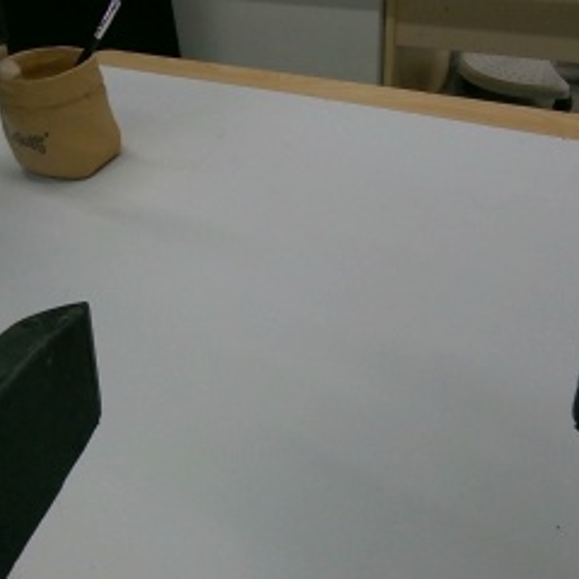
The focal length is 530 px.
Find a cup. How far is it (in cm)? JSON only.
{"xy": [61, 126], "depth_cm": 36.9}
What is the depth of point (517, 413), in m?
0.217
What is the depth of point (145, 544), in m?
0.189
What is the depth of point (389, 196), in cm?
34.9
